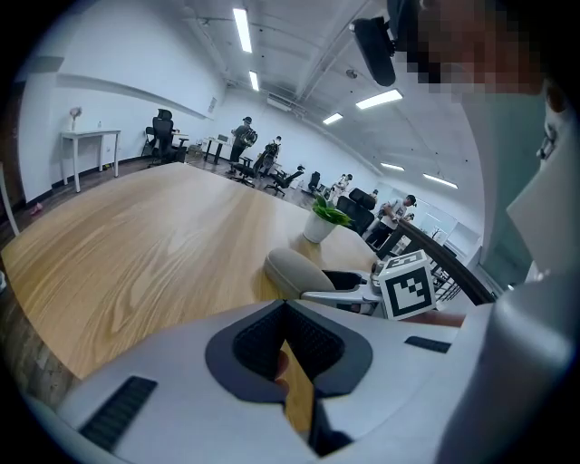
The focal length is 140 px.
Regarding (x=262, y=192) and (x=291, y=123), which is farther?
(x=291, y=123)

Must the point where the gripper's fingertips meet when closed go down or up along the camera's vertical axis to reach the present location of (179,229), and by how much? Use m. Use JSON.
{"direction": "up", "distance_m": 0.057}

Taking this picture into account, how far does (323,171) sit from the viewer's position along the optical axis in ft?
17.975

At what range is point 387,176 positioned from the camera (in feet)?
17.327

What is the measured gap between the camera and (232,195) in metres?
0.509

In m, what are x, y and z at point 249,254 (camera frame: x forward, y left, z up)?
(0.294, 0.086, -0.051)

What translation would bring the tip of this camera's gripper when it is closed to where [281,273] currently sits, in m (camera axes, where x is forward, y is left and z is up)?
(0.127, 0.021, -0.021)

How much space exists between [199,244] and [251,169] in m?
2.976

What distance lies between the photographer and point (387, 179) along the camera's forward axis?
17.250 feet

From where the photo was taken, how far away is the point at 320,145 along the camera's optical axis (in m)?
4.972

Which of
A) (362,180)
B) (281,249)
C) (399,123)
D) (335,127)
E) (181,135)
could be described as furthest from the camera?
(362,180)

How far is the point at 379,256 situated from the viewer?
0.819m

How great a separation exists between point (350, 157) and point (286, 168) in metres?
2.837

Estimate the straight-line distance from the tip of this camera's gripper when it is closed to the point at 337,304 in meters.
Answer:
0.091

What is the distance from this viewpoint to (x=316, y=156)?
516.4 centimetres

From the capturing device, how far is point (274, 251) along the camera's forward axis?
268mm

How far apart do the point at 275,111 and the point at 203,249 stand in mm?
6073

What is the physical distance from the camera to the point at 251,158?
4.874 m

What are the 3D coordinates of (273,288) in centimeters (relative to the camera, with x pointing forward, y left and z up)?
(24.6, 2.9, -10.8)

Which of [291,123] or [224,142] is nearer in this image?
[224,142]

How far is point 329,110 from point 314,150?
1.672m

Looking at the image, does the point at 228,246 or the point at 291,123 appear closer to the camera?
the point at 228,246

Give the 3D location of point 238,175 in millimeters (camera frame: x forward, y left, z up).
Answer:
(3609, 1414, 1595)

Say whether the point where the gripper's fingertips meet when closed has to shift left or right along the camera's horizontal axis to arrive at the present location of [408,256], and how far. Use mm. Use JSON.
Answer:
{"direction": "right", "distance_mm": 160}

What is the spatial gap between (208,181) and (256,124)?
5.487m

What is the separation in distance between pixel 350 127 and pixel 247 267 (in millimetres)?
6455

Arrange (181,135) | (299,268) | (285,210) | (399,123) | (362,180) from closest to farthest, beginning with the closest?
(299,268) → (285,210) → (181,135) → (399,123) → (362,180)
